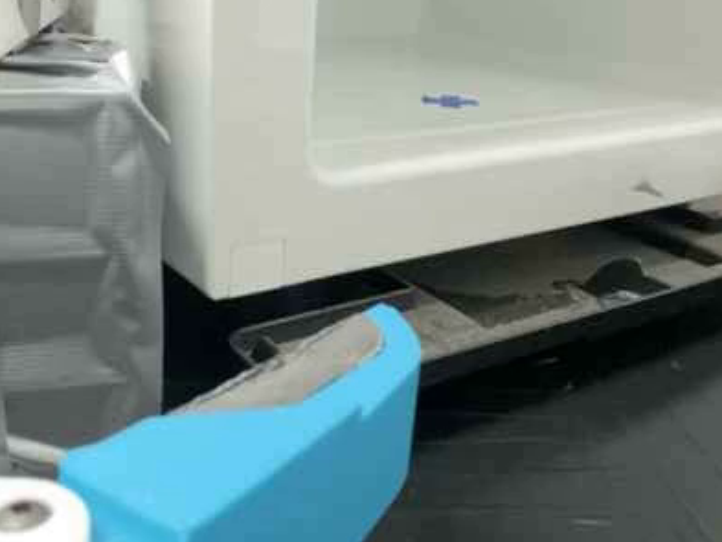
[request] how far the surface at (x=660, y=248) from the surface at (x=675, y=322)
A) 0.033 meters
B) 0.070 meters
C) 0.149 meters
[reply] A
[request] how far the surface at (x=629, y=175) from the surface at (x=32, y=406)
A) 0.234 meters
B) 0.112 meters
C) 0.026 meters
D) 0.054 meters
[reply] A
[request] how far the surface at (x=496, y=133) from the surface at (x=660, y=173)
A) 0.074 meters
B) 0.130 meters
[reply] A
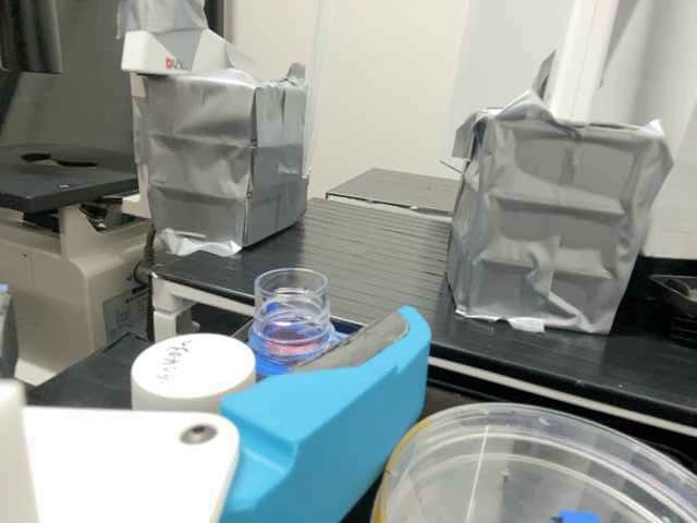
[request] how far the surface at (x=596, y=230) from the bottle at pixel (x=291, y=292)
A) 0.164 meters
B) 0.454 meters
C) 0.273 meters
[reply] A
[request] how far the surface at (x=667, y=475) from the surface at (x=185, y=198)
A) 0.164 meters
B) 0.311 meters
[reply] B
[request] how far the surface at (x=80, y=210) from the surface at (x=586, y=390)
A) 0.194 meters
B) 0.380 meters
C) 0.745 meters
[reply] B
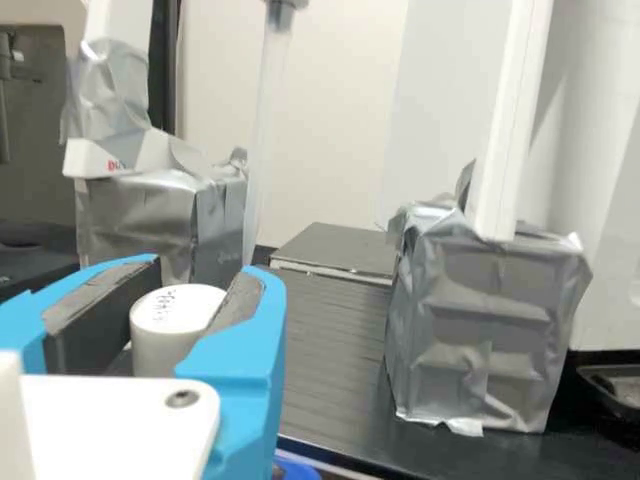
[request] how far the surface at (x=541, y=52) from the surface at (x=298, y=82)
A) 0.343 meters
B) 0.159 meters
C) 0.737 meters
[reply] C
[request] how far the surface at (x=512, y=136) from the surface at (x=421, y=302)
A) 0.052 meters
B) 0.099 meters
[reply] B
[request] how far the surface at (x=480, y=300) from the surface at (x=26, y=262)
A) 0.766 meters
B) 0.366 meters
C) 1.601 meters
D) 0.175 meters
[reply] B
